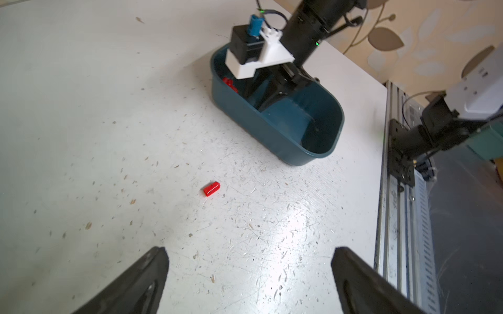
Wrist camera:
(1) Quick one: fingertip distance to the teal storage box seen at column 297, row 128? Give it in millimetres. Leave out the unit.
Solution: 305
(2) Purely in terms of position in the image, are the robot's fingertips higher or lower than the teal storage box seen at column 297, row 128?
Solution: lower
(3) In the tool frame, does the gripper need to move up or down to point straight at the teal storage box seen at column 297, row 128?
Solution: down
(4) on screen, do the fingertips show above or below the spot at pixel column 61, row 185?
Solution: below
